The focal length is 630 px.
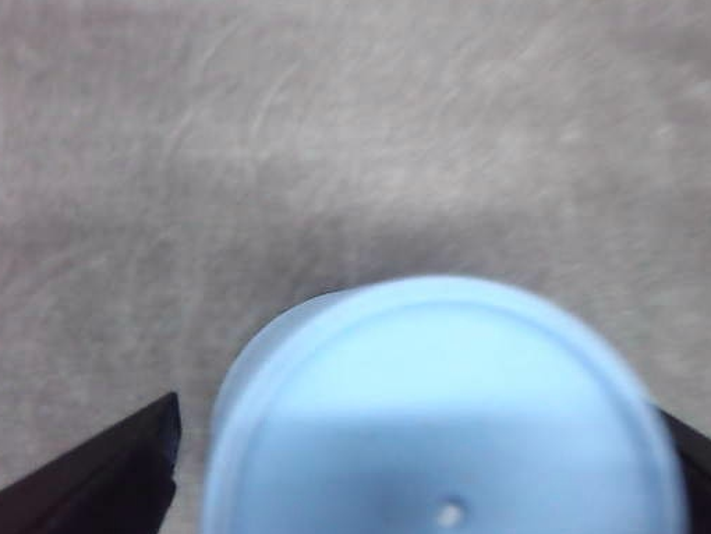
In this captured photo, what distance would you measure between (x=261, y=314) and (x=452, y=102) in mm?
92

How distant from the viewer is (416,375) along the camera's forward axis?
0.255 ft

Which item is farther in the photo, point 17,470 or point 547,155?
point 547,155

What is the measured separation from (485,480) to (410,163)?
0.449 feet

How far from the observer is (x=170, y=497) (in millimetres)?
120

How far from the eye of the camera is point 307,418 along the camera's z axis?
0.076 metres

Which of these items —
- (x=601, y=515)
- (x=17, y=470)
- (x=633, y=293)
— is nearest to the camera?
(x=601, y=515)

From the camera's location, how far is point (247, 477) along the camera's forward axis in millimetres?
74

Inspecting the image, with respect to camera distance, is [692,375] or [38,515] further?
[692,375]

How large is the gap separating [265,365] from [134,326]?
0.393 ft

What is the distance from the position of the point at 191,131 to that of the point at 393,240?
70mm

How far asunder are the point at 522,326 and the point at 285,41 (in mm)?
156

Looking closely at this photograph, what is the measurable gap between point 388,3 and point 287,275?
98 mm

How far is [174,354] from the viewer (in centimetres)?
18.4

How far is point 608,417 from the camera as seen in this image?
79mm

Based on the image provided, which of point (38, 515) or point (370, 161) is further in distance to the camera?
point (370, 161)

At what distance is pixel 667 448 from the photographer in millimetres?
100

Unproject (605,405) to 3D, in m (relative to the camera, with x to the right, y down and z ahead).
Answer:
(0.032, 0.018, 0.080)

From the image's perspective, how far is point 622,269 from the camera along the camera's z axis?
7.76 inches

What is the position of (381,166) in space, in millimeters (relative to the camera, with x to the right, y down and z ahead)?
(8, -32, 199)

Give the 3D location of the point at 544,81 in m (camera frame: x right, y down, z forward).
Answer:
(0.063, -0.062, 0.209)

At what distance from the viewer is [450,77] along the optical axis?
20.7 cm

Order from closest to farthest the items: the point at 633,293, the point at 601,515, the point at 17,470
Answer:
1. the point at 601,515
2. the point at 17,470
3. the point at 633,293
